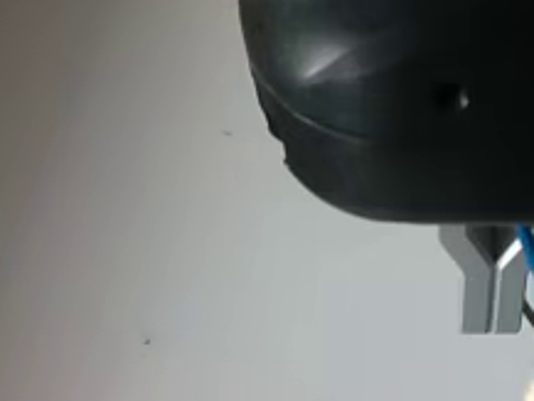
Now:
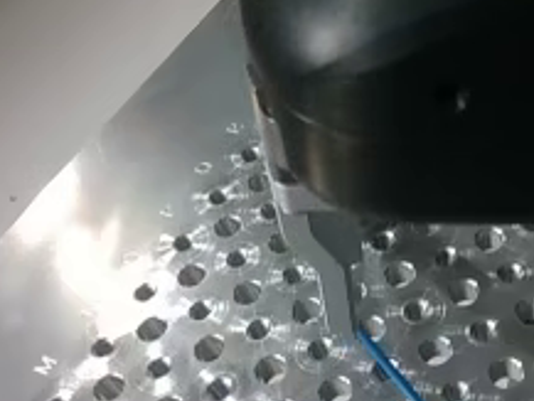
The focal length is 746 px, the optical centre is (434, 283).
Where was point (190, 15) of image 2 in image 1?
out of view
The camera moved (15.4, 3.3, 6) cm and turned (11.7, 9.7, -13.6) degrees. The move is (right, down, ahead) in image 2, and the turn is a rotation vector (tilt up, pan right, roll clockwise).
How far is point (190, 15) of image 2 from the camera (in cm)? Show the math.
Same point in image 1: out of view, so can't triangulate
Estimated depth ≈ 31.4 cm
